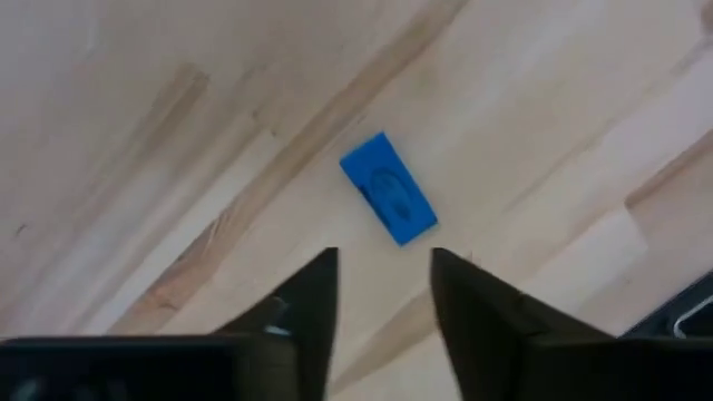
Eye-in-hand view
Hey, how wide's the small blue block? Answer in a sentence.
It measures about 1.9 cm.
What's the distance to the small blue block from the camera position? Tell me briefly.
13.4 cm from the camera.
